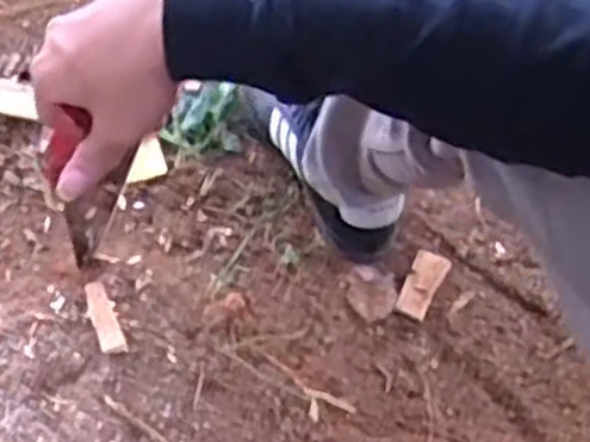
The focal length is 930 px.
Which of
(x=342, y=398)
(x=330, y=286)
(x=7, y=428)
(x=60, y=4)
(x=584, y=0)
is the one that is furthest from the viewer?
(x=60, y=4)

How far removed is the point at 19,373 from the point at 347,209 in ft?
1.09

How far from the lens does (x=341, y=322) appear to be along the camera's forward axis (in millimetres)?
887

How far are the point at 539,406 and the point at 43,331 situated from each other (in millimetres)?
455

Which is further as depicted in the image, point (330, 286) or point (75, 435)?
point (330, 286)

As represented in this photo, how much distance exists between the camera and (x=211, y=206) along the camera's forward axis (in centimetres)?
95.0

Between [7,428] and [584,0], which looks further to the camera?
[7,428]

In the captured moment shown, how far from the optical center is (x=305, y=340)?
85.7cm

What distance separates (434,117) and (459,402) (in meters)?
0.50

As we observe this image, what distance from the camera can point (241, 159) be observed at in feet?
3.27

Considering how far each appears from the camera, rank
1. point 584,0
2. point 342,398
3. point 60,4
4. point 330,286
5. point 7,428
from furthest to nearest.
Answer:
point 60,4, point 330,286, point 342,398, point 7,428, point 584,0

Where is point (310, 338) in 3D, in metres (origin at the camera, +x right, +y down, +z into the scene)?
(0.014, 0.109, 0.861)

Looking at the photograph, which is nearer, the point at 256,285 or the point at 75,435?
the point at 75,435

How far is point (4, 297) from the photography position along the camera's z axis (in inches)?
32.96

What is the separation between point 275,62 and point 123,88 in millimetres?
76

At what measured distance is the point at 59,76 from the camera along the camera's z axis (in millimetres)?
453

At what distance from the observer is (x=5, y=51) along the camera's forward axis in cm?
111.0

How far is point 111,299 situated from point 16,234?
0.17m

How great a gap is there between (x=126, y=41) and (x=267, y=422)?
0.45 m

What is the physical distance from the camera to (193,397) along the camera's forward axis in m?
0.78

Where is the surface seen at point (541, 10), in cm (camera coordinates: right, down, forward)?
(10.3, -8.9, 40.3)

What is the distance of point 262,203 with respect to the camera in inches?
38.10

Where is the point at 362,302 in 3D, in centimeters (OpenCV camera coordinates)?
(6.5, 7.9, 90.5)
